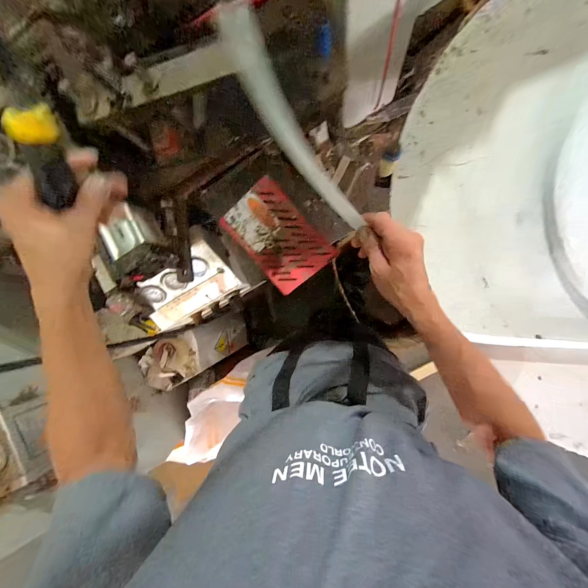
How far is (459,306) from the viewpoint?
15.76 inches

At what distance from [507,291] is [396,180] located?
0.244 m

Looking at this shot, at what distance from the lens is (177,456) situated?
2.755 ft

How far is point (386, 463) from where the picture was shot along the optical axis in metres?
0.229

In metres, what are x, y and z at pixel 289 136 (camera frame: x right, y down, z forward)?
(-0.005, -0.169, 0.268)

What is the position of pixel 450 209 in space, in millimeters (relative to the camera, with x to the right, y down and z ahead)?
(248, -134, 396)

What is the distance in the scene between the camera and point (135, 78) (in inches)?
13.12

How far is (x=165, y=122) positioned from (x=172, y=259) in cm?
22.5

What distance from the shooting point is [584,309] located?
0.361m

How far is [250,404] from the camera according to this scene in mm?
463

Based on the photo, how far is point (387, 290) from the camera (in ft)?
1.028

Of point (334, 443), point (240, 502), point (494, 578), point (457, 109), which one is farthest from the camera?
point (457, 109)

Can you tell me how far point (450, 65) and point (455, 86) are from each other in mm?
34

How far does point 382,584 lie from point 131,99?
56.0 cm

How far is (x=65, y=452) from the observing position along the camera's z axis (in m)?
0.275

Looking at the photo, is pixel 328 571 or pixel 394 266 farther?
pixel 394 266

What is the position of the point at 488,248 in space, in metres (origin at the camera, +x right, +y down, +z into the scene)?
(0.300, -0.070, 0.386)

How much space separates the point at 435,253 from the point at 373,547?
14.94 inches

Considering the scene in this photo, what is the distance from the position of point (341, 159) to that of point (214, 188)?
1.296 feet

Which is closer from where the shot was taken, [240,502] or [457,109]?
[240,502]

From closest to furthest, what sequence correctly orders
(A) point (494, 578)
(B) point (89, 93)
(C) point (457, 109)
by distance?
(A) point (494, 578) < (B) point (89, 93) < (C) point (457, 109)

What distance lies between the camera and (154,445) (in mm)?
824

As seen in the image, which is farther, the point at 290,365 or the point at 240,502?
the point at 290,365
